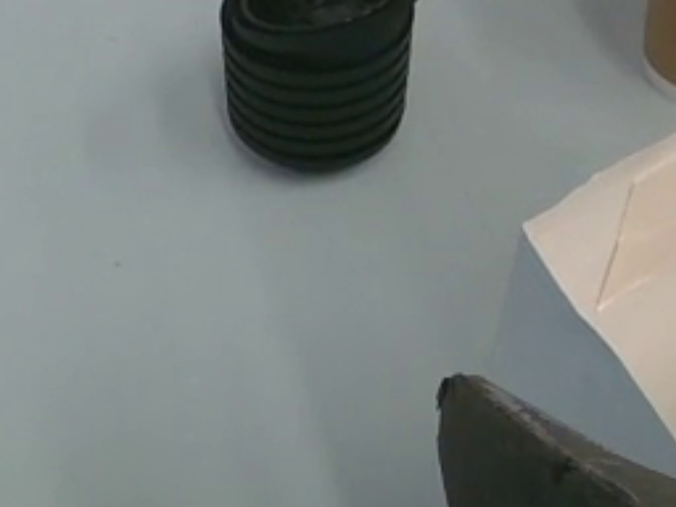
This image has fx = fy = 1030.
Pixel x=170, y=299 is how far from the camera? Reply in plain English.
Close to 48.8 cm.
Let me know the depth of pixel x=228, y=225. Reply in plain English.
Somewhere near 51.4 cm.
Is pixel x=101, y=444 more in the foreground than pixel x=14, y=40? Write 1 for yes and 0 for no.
1
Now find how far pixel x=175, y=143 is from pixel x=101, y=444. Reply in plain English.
Roughly 17.7 cm.
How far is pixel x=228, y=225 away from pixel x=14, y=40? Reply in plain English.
Straight line: 19.9 cm.
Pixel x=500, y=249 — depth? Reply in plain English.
Around 50.3 cm.
